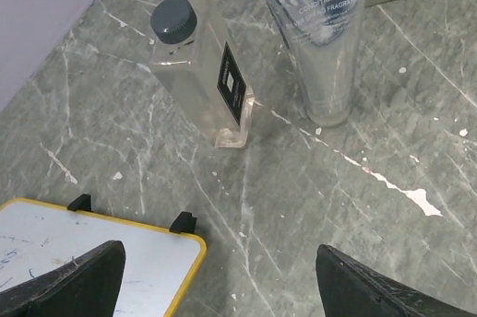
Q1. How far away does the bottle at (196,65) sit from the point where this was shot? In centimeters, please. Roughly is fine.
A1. 29 centimeters

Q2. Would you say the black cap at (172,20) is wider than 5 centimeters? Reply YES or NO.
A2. NO

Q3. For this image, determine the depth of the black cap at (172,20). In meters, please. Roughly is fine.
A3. 0.28 meters

